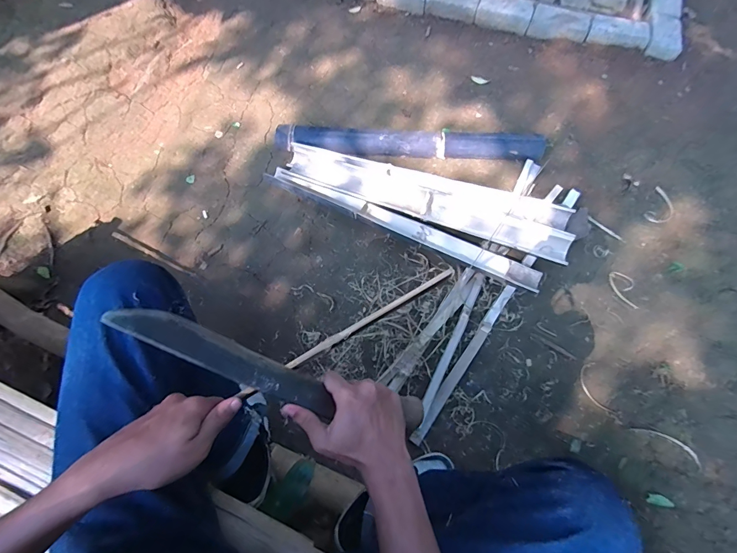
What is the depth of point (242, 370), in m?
0.372
